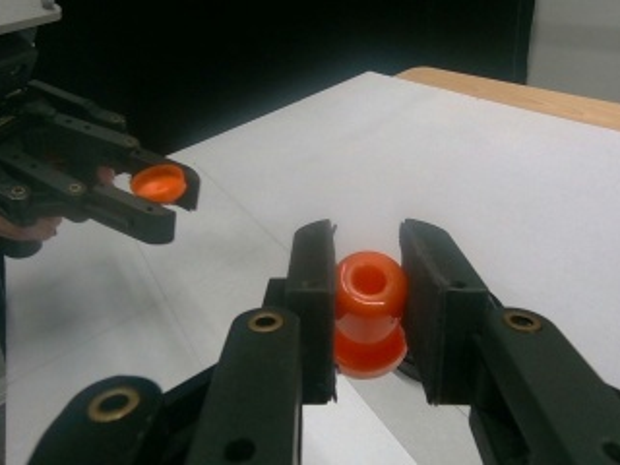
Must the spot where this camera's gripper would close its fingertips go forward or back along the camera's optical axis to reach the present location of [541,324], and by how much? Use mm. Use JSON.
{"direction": "back", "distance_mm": 44}

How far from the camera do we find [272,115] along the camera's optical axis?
1.794 ft

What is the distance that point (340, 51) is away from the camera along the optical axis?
2.546 feet

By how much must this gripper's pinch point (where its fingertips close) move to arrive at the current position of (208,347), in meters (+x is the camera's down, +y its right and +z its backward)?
(0.065, -0.077, -0.153)

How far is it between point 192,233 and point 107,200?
16.5 cm

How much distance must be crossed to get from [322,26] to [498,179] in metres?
0.518

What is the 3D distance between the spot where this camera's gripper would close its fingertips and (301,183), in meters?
0.294

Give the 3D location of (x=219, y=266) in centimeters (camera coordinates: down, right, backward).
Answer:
(2.6, -6.8, -32.6)

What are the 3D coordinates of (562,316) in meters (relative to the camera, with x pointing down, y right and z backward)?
(0.047, 0.140, -0.225)

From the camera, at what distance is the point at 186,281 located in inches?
12.61

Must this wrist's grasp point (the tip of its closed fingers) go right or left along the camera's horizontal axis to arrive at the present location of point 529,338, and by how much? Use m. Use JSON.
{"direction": "right", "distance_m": 0.020}

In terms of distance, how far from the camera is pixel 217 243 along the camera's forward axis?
1.151 ft

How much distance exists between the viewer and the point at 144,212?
202mm

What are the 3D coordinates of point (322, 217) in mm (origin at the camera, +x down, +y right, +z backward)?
(-12, 11, -347)

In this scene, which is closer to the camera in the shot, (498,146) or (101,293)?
(101,293)

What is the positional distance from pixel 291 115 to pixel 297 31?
0.246 metres

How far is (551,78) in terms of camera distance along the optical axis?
4.864ft

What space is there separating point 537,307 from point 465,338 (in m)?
0.191

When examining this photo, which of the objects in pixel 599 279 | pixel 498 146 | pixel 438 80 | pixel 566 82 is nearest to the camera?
pixel 599 279

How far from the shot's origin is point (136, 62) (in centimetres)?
54.7

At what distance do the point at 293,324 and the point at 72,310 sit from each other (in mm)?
307

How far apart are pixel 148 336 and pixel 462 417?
0.656 feet

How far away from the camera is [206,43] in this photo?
0.604 meters

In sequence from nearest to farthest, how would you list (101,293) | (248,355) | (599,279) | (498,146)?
(248,355) → (599,279) → (101,293) → (498,146)

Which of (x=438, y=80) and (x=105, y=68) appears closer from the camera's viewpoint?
(x=105, y=68)

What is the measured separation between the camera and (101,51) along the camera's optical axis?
20.40 inches

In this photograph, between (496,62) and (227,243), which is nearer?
(227,243)
